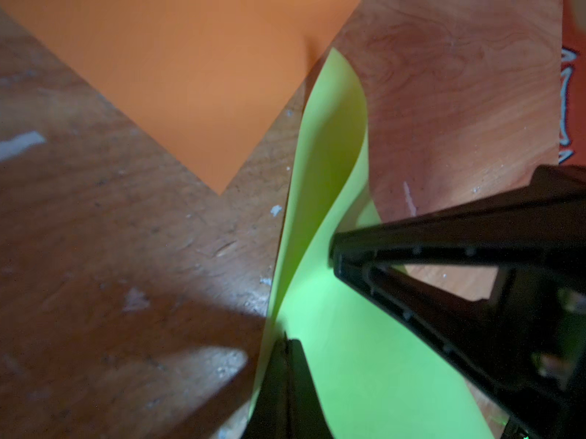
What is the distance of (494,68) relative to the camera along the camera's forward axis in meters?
0.205

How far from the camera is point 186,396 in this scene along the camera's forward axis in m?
0.078

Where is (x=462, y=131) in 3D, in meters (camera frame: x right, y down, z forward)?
(0.120, -0.059, 0.178)

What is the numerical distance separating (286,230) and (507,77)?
0.262 meters

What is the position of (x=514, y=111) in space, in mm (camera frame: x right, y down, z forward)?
(210, -97, 240)

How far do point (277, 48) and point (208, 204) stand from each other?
0.058 metres

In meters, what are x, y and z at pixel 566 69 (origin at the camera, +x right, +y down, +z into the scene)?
(0.423, -0.219, 0.390)

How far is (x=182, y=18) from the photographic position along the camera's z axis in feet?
0.223

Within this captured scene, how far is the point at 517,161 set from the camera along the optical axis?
0.837ft

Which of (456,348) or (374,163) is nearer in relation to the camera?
(456,348)

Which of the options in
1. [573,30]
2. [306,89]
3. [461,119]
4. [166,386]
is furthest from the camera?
[573,30]

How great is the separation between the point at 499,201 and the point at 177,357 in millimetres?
114

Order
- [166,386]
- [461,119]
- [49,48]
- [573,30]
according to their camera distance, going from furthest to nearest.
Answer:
[573,30], [461,119], [166,386], [49,48]

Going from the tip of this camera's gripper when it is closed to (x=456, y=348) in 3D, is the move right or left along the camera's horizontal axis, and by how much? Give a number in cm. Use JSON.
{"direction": "right", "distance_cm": 6.3}

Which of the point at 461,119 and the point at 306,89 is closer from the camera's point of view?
the point at 306,89

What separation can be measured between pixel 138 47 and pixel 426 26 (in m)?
0.155

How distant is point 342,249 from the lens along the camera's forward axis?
10.0 centimetres

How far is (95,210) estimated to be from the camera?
0.197 feet

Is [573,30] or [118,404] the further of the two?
[573,30]

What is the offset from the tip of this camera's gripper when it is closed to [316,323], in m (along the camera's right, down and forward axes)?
(0.013, -0.006, 0.011)

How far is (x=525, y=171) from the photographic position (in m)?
0.274

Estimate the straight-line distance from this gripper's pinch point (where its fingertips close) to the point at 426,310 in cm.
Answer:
5.9

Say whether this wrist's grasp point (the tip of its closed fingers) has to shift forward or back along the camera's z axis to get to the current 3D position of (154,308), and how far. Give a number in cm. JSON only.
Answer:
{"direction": "back", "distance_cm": 2.6}

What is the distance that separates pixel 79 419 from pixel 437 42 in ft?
0.737

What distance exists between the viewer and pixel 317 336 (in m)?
0.108

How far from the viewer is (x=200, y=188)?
0.245 ft

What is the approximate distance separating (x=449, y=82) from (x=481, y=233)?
132 millimetres
